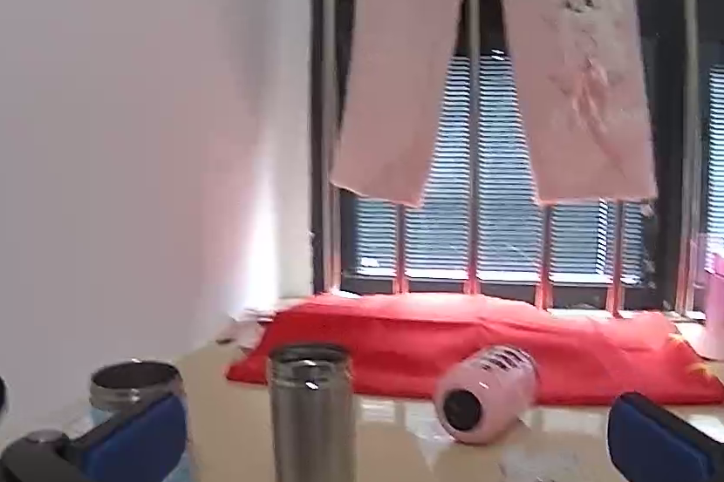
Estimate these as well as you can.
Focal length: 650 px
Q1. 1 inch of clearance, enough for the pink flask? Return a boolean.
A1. False

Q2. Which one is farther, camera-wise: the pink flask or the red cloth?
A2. red cloth

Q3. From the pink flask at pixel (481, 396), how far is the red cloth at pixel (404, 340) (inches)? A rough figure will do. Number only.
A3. 12

